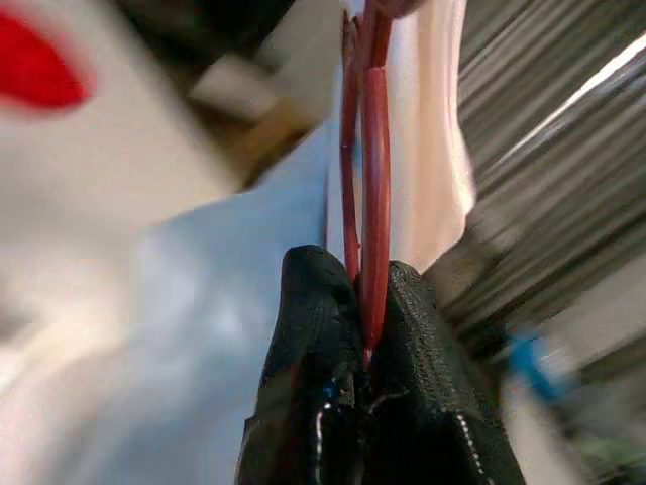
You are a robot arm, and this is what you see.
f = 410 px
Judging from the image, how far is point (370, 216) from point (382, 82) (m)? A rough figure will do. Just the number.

0.02

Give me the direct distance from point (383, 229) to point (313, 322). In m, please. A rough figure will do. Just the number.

0.02

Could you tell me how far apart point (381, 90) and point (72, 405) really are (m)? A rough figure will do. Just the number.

0.29

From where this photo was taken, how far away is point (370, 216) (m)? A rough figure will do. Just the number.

0.07

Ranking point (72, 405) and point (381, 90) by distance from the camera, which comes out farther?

point (72, 405)

